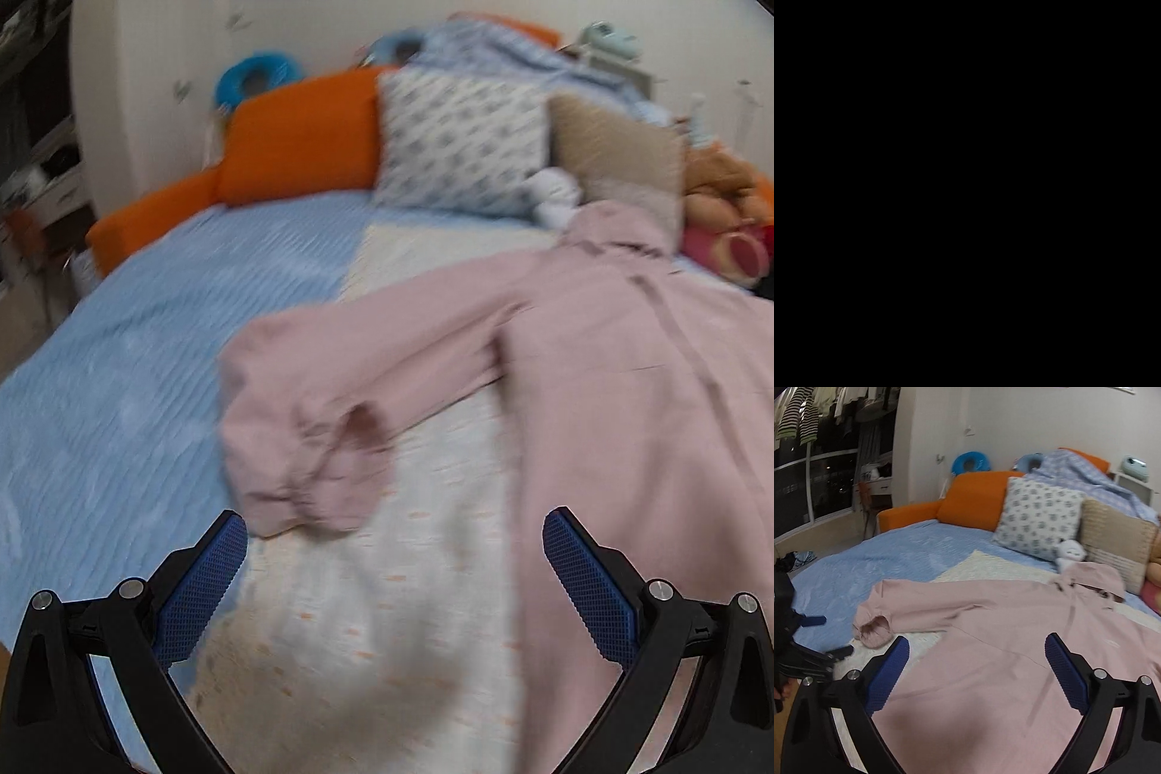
Can you estimate how far the orange headboard @ (975, 497) is from point (967, 707)? Report lengths in centimetres. Return JSON. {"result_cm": 109.0}
From this vantage point, how far off is point (823, 621)? Report lengths in centimetres. Return JSON. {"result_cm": 27.3}
Is the orange headboard @ (975, 497) in front of point (844, 624), as seen from the camera? Return JSON. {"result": false}
Looking at this photo, what's the depth of point (967, 707)? Report lengths in centimetres. Return JSON. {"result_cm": 25.3}
